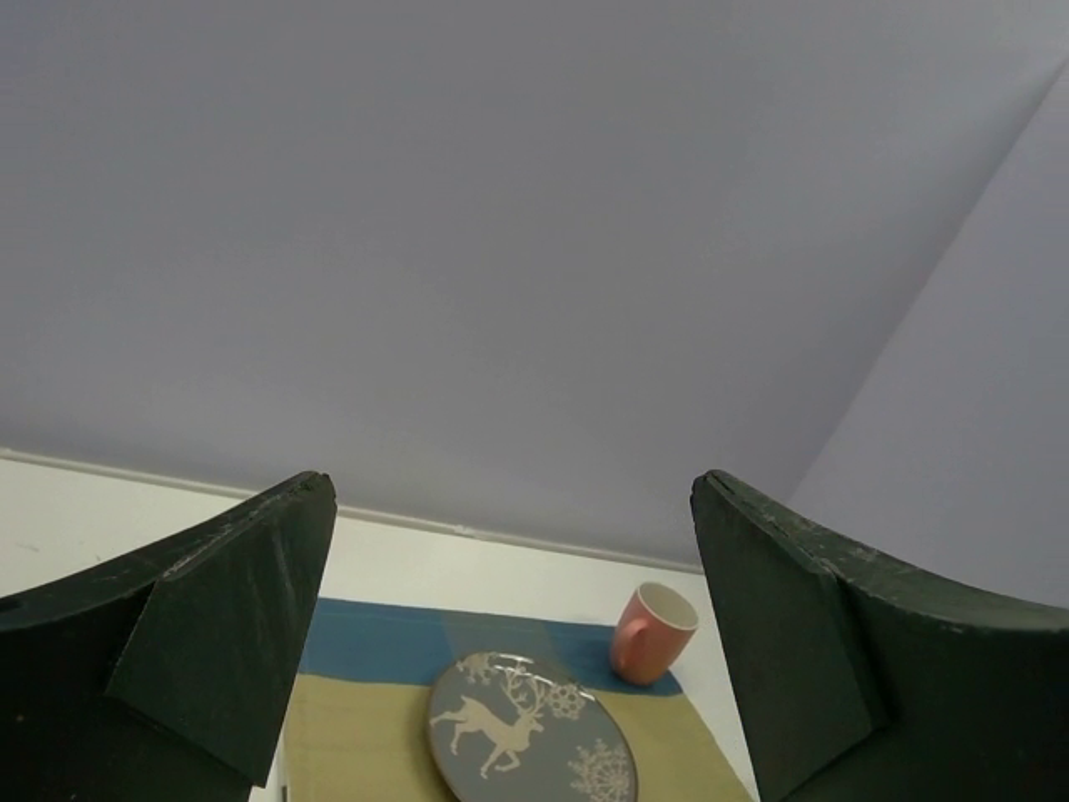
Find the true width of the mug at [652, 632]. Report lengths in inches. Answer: 3.0
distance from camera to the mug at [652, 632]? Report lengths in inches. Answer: 28.6
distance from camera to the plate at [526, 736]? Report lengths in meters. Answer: 0.619
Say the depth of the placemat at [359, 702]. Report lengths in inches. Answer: 22.8
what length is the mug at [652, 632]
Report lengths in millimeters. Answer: 117
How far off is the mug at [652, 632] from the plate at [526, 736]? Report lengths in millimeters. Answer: 186
